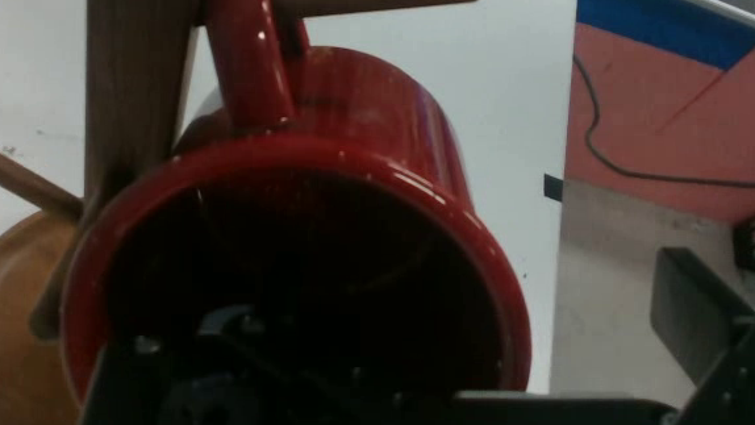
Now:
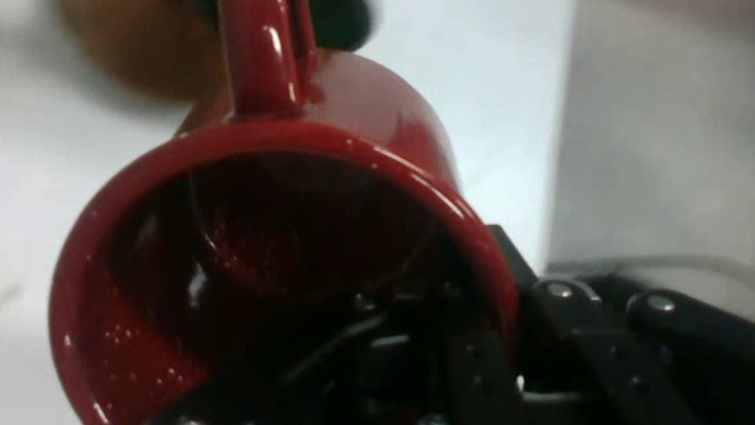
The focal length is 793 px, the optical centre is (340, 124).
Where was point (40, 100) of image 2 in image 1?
out of view
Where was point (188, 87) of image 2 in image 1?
out of view
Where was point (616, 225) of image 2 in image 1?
out of view
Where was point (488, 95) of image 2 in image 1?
out of view
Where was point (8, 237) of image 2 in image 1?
out of view
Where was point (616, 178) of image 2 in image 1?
out of view
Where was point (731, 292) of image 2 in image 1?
out of view
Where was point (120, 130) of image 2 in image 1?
out of view
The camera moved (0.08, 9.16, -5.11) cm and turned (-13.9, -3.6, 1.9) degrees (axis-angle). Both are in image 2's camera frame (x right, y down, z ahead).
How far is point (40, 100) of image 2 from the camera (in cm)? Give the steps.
Same point in image 1: out of view, so can't triangulate
Depth ~ 43.1 cm
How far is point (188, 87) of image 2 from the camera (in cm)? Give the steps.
Same point in image 1: out of view, so can't triangulate
Depth ~ 44.4 cm
